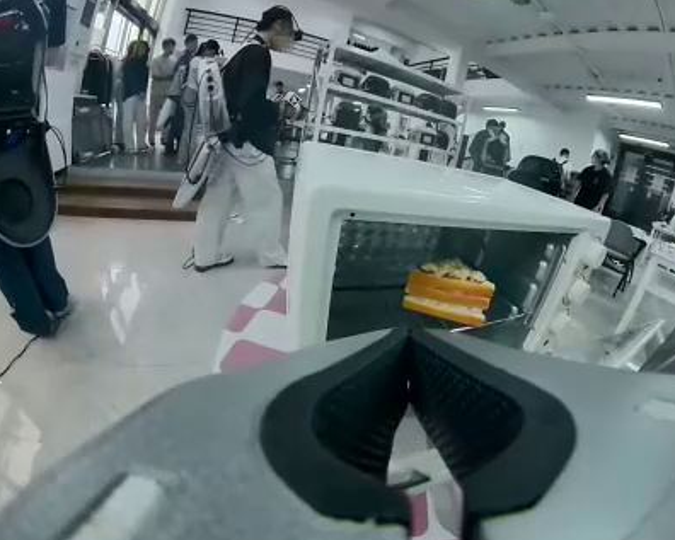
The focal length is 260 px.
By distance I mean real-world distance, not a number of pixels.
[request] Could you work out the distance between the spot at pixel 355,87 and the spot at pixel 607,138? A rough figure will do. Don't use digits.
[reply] Four hundred eighty-one centimetres
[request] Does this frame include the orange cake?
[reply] Yes
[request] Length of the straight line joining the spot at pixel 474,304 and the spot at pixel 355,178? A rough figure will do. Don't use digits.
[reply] Twenty-three centimetres
